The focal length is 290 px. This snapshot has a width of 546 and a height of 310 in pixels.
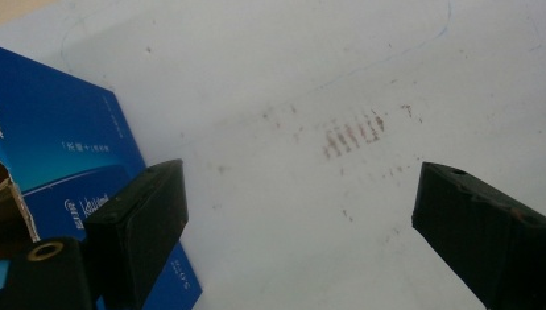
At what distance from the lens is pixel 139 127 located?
12.43 inches

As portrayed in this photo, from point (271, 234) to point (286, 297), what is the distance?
73 millimetres

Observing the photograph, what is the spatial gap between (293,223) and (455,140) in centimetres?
19.7

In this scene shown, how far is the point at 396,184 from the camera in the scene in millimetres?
312

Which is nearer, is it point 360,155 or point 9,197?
point 9,197

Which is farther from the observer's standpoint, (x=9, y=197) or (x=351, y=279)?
(x=351, y=279)

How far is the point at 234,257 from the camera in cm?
31.7

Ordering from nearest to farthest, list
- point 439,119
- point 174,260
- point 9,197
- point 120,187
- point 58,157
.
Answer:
1. point 9,197
2. point 58,157
3. point 120,187
4. point 174,260
5. point 439,119

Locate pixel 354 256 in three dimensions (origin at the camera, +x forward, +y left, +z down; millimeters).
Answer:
(314, -89, 112)

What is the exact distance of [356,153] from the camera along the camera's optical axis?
31.2 cm

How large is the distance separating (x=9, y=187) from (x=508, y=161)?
0.43 meters

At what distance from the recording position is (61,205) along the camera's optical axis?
180 millimetres

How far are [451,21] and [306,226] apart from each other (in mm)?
271

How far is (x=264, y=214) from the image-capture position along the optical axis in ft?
1.03

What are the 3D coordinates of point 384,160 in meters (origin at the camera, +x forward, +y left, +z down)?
(0.311, -0.121, 0.006)

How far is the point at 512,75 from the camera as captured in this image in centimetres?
30.6

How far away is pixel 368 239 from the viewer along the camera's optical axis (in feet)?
1.03

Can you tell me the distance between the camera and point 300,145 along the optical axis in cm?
31.3

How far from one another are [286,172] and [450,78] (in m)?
0.20

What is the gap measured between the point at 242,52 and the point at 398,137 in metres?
0.20

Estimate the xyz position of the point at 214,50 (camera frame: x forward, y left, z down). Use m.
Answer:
(0.313, 0.065, -0.115)

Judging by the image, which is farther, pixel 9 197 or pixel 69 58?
pixel 69 58

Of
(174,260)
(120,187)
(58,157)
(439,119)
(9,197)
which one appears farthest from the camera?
(439,119)
